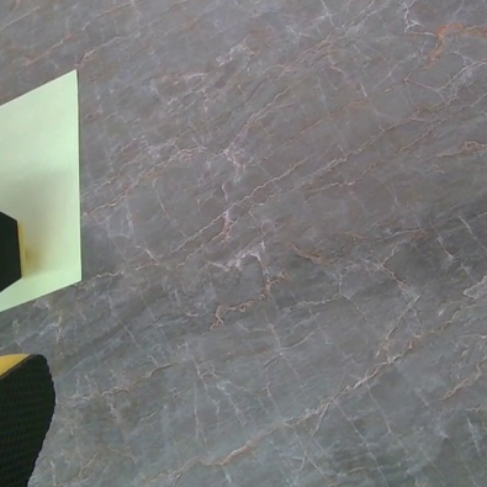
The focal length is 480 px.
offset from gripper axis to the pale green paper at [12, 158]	21 centimetres left and 6 centimetres down
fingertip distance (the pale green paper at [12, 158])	36 centimetres
